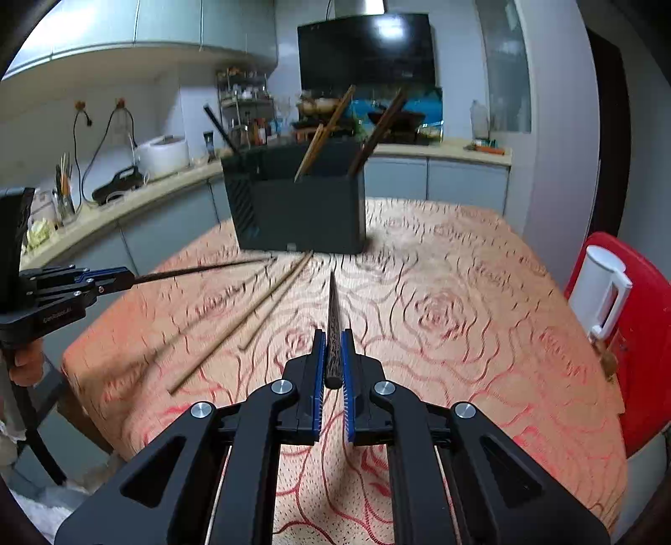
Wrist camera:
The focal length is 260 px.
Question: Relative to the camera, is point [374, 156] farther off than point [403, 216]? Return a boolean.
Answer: true

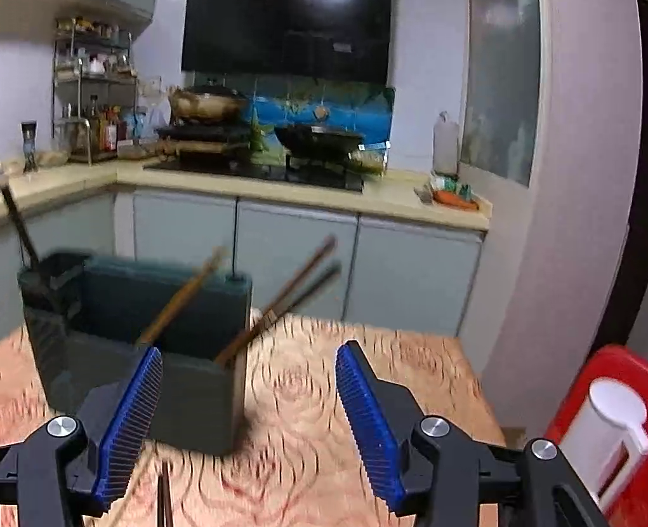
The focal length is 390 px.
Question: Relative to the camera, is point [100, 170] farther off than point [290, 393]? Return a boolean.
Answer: true

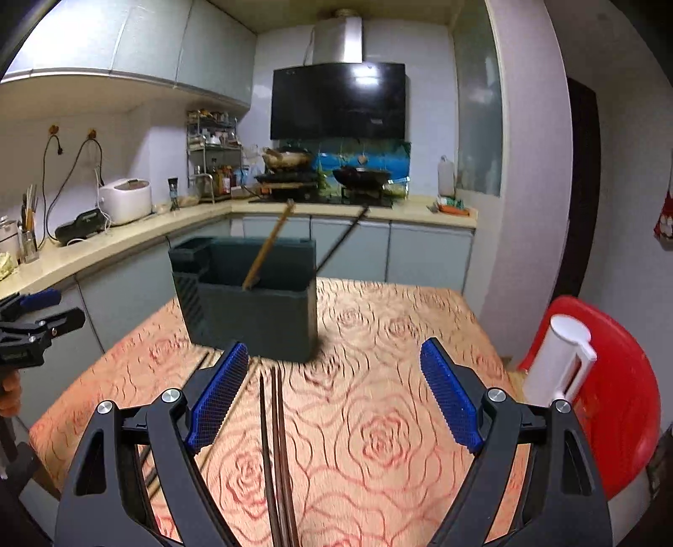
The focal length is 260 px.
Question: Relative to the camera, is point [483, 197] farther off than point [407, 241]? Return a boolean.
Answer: false

